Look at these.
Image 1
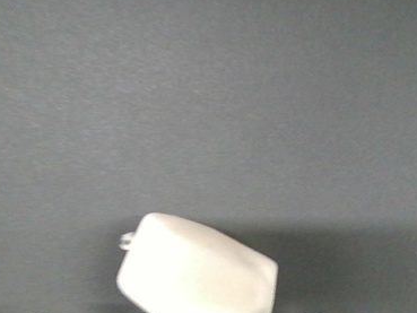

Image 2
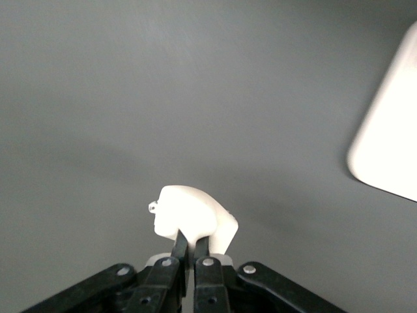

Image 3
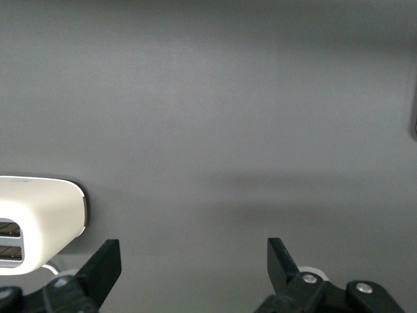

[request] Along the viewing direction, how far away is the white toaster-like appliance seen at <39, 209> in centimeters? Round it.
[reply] 42 centimetres
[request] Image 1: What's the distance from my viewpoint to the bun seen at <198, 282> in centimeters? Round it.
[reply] 16 centimetres
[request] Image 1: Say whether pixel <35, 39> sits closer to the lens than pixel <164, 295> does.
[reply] no
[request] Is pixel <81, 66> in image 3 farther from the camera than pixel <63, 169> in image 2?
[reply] yes
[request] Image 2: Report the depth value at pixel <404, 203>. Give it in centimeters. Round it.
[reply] 35 centimetres
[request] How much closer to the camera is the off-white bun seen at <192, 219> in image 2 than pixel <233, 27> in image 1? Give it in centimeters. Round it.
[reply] 4 centimetres
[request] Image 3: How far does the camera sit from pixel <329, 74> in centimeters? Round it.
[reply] 51 centimetres
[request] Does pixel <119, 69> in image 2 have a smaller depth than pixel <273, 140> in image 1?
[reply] no
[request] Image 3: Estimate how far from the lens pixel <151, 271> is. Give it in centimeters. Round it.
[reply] 59 centimetres
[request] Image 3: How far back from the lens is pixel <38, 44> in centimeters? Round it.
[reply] 51 centimetres
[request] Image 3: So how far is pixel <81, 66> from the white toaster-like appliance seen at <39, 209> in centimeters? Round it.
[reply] 29 centimetres
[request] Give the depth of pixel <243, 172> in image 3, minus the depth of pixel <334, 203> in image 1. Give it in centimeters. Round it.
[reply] 36 centimetres
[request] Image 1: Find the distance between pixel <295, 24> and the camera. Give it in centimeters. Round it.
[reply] 19 centimetres
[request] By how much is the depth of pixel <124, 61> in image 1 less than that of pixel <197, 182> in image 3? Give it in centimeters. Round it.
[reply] 36 centimetres
